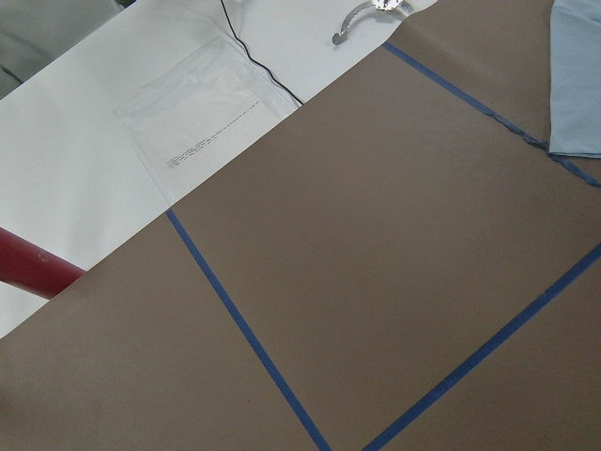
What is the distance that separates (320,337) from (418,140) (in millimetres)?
277

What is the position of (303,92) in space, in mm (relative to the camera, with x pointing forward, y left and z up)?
(788, -5, 244)

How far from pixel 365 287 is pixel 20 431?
0.451 m

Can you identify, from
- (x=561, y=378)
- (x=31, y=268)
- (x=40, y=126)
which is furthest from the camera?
(x=40, y=126)

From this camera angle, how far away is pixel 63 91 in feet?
3.213

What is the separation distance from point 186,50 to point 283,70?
0.248 meters

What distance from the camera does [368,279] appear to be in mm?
496

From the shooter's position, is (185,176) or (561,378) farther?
(185,176)

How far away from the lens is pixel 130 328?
546mm

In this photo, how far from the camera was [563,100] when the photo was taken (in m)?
0.529

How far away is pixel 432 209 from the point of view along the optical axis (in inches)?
20.19

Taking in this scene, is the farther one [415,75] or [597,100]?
[415,75]

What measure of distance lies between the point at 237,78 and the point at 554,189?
1.966 feet

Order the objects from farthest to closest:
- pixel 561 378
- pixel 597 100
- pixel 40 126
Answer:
pixel 40 126 > pixel 597 100 > pixel 561 378

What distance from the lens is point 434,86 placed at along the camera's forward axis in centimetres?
58.9

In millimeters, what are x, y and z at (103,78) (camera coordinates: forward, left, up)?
(962, 435, 330)

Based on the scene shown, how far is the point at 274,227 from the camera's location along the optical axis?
21.92 inches

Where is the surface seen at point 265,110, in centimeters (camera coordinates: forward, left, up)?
(79.4, 6.5, 21.4)

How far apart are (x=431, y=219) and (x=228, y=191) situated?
0.271 metres

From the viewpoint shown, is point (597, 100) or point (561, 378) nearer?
point (561, 378)

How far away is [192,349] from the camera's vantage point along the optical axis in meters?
0.513

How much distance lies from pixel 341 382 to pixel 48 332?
0.395m

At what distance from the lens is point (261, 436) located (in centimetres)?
45.2
